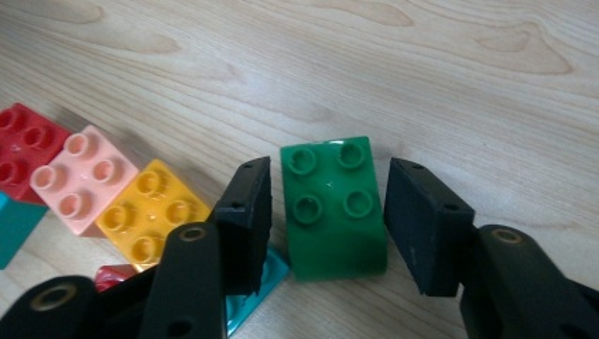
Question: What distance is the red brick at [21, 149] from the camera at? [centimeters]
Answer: 12.1 cm

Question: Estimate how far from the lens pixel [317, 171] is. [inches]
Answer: 4.1 in

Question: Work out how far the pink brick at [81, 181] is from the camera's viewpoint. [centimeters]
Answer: 11.4 cm

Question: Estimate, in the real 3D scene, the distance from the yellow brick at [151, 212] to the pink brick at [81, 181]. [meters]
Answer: 0.032 m

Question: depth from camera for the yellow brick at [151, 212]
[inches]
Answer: 4.3 in

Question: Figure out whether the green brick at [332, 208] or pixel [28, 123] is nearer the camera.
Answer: The green brick at [332, 208]

